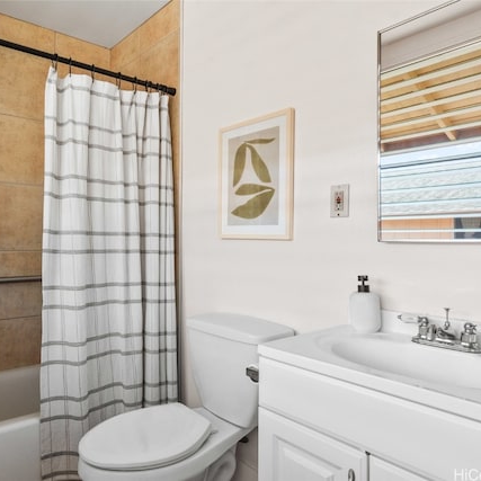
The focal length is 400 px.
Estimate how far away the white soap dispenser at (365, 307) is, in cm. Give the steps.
Edge pixels: (365, 274), (365, 333)
Physical size ≈ 18.0 cm
Apparent size = 333 − 274 = 59 px
Depth = focal length × physical size ÷ apparent size = 400 × 18.0 ÷ 59 = 122.0 cm
